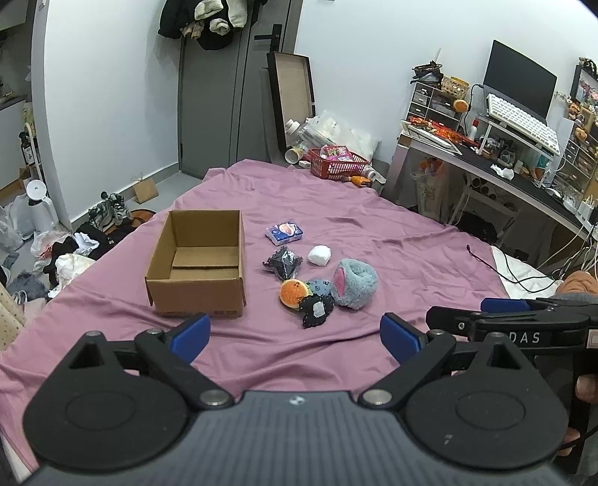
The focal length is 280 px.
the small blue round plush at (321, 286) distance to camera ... 50.1 centimeters
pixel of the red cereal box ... not in this picture
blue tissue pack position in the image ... (283, 232)
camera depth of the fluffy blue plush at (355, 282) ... 45.7 centimeters
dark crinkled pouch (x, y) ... (282, 262)
